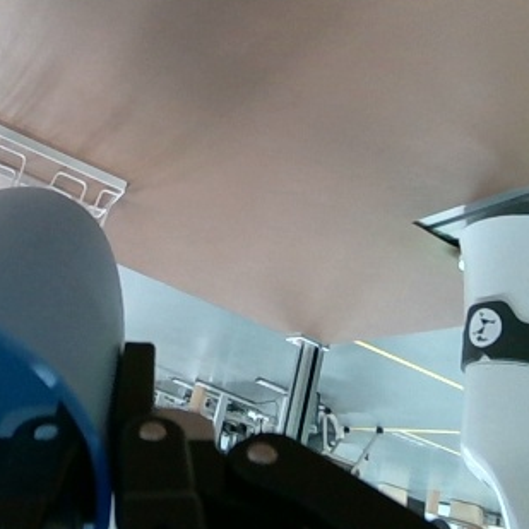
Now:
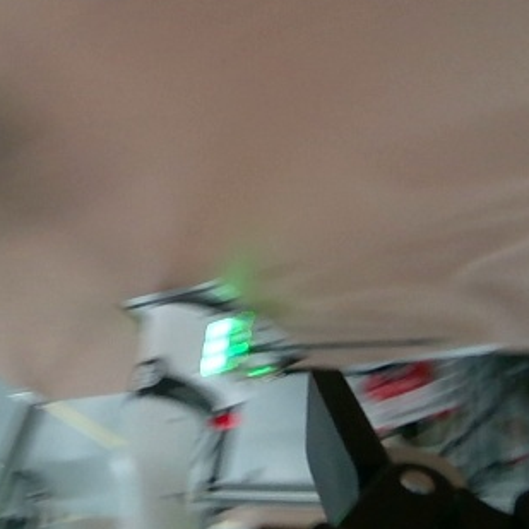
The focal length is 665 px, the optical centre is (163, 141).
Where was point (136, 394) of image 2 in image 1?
[481, 353]
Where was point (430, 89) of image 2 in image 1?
out of view
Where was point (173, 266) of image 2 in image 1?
[504, 156]
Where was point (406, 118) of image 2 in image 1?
out of view
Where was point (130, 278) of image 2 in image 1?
[431, 185]
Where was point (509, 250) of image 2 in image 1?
out of view
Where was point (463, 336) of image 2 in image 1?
out of view
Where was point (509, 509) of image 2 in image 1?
on the gripper
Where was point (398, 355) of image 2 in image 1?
out of view
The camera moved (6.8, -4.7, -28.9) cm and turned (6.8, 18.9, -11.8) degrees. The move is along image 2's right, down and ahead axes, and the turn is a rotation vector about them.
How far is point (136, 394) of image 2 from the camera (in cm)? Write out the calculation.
In image 1: (481, 353)
Lens distortion: small
With the camera's turn undone = (481, 353) rotated by (-6.8, -18.9, 11.8) degrees = (196, 459)
Parallax in y = 459 − 394 = 65 px
Pixels from centre = 459 − 141 = 318 px
Depth = (focal length × move down − pixels from centre × move ahead) / parallax = (665 × (-4.7) − 318 × (-28.9)) / 65 = (-3125.5 − (-9190.2)) / 65 = 6064.7 / 65 = 93.3 cm
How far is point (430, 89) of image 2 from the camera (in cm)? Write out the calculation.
In image 1: out of view, so can't triangulate
Estimated depth ≈ 59.0 cm
